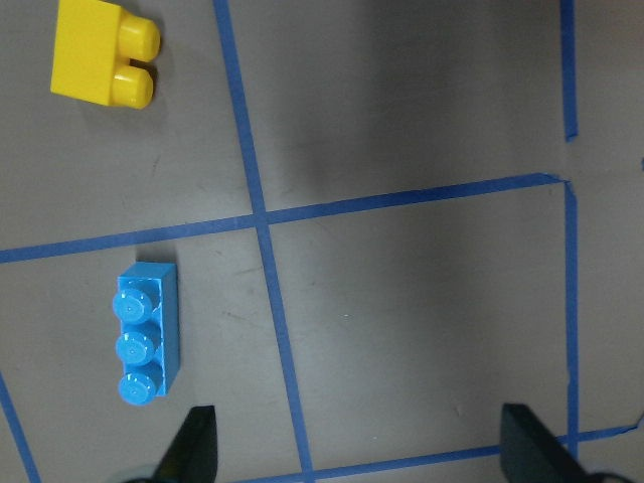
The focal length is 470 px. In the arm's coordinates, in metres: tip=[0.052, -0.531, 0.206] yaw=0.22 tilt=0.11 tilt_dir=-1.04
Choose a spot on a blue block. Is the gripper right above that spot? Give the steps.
Blue block: at (146, 301)
Spot straight below the gripper: (333, 259)
Gap right in the image: about -0.130 m
Gap up in the image: about -0.013 m
Image right, in the arm's axes = (cos(yaw), sin(yaw)) = (cos(0.22), sin(0.22)) = (0.976, 0.218)
Image up, in the arm's axes = (-sin(yaw), cos(yaw)) = (-0.218, 0.976)
Move = gap right * image right + gap up * image up = -0.130 * (0.976, 0.218) + (-0.013) * (-0.218, 0.976) = (-0.124, -0.041) m
New position = tip + move = (0.052, -0.531) + (-0.124, -0.041) = (-0.072, -0.572) m
Distance to move = sqrt((-0.124)^2 + (-0.041)^2) = 0.131 m
Lined up (within 0.02 m)? 0.131 >= 0.02, so no
